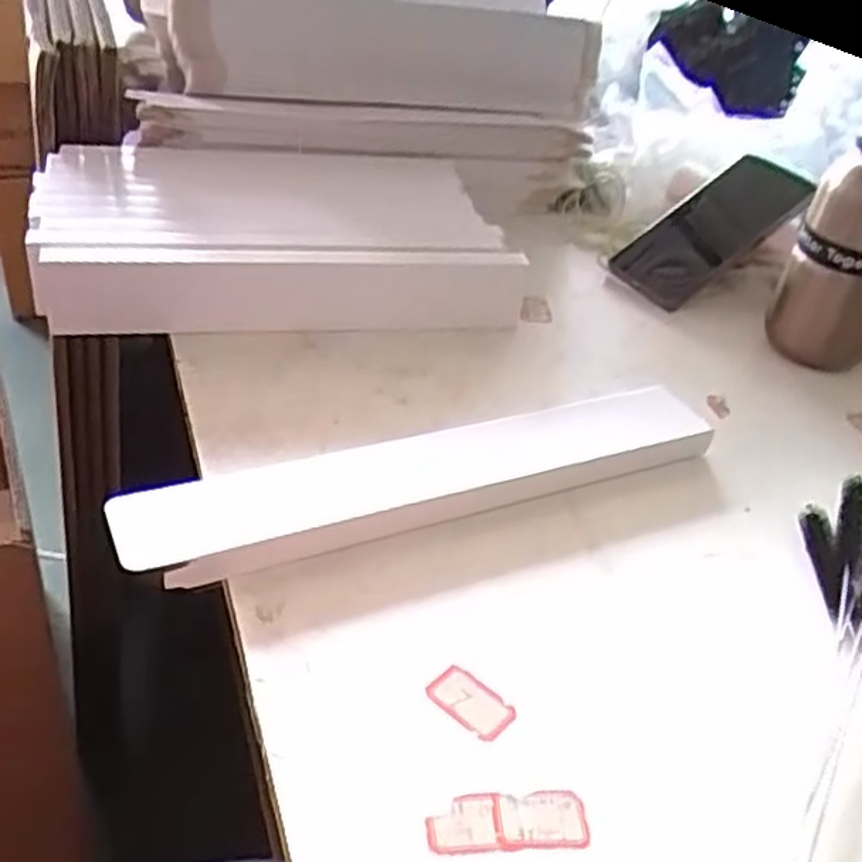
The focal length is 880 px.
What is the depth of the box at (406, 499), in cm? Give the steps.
Opposite edges: (114, 550), (711, 428)
True size parallel to the image plane ≈ 32.6 cm
Size in the image = √((711 − 114)² + (550 − 428)²) = 609 px
Distance = focal length × true size ÷ size in the image = 880 × 32.6 ÷ 609 = 47.1 cm
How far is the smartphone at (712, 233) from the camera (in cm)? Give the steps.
Opposite edges: (634, 289), (789, 169)
True size parallel to the image plane ≈ 15.2 cm
Size in the image = √((789 − 634)² + (289 − 169)²) = 196 px
Distance = focal length × true size ÷ size in the image = 880 × 15.2 ÷ 196 = 68.2 cm
